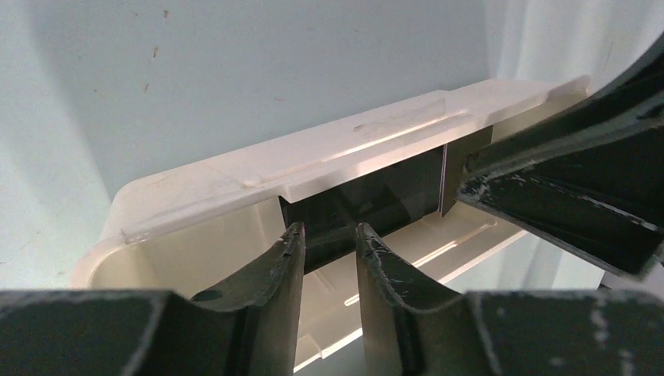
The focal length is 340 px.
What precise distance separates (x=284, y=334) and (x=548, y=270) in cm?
47.3

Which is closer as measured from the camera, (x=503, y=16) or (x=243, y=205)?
(x=243, y=205)

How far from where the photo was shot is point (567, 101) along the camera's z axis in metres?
0.21

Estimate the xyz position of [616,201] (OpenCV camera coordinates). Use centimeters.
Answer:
(11.8, 0.6, 13.9)

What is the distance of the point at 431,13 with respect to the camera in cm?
19.8

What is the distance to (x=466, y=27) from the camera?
0.708ft

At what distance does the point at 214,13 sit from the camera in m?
0.14

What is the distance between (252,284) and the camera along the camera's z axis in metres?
0.08

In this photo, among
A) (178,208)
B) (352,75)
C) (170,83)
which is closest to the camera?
(178,208)

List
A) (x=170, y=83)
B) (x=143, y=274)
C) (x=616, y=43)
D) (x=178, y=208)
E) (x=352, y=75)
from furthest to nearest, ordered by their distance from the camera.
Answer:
(x=616, y=43), (x=352, y=75), (x=143, y=274), (x=170, y=83), (x=178, y=208)

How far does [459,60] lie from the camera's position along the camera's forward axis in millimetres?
223

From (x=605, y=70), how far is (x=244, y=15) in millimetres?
354

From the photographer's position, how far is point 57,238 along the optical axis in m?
0.14

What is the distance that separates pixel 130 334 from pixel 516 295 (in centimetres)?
3.7

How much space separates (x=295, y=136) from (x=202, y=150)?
0.05 m

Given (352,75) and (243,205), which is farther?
(352,75)

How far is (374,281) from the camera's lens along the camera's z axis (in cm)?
8.5

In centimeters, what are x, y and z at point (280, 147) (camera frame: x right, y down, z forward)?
(-2.4, -1.9, 16.2)

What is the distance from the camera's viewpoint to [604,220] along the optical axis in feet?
0.47

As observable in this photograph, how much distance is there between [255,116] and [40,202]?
9.4cm

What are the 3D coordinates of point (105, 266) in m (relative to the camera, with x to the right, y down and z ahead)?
(-0.068, 0.024, 0.102)

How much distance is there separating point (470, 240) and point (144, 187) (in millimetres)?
187

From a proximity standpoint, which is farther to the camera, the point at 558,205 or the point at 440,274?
the point at 440,274
